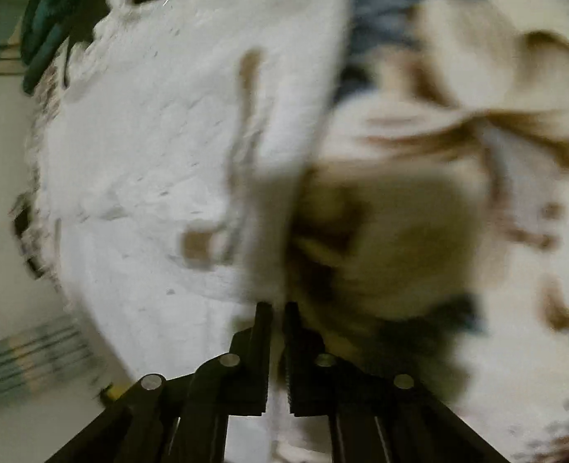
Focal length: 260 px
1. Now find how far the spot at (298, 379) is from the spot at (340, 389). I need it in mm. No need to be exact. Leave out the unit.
14
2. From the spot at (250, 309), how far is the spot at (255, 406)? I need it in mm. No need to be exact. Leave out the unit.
60
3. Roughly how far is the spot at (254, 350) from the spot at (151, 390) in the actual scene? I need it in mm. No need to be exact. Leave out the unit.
40
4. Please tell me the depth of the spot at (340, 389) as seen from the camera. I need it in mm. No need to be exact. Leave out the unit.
63
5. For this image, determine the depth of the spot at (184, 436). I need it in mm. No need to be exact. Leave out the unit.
45
